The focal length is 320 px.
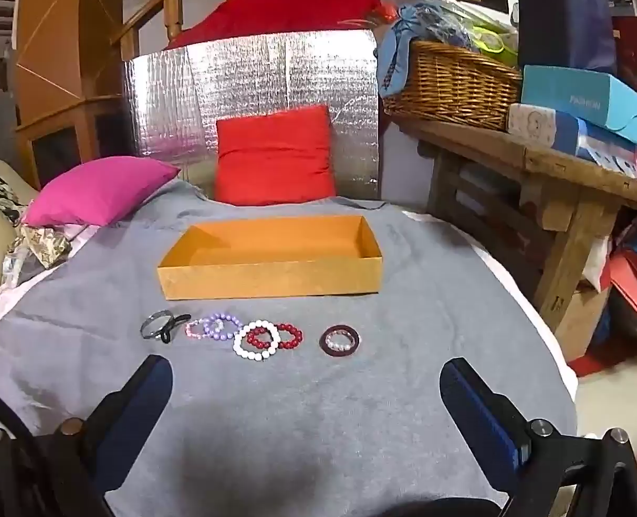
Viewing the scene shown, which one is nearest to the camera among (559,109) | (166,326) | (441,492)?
(441,492)

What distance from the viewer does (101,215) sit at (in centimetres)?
62.8

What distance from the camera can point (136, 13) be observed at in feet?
2.923

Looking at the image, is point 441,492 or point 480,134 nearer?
point 441,492

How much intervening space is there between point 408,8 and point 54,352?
1.071m

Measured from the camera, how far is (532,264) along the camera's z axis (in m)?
0.736

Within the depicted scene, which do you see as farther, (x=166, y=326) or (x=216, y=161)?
(x=216, y=161)

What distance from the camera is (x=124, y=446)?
6.6cm

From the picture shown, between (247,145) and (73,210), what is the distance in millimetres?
632

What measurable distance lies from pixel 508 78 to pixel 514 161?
0.391 meters

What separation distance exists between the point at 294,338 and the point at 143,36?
140.6 centimetres

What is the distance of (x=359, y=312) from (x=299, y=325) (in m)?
0.094

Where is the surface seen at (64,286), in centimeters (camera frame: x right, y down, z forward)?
(-55.8, 5.9, 54.7)

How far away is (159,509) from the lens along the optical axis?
20.8 centimetres

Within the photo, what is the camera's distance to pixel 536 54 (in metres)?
0.533

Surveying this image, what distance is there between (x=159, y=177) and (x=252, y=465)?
83.8 centimetres

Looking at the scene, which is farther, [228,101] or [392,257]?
[228,101]

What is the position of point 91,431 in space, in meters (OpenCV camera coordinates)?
(-0.057, 0.044, 0.058)

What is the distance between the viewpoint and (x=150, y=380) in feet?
0.287

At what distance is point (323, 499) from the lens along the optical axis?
0.236 metres

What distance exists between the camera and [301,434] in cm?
29.6

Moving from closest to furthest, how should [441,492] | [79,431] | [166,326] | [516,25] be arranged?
1. [79,431]
2. [441,492]
3. [166,326]
4. [516,25]

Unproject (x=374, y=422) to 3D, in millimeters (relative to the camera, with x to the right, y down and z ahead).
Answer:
(61, 174, 308)
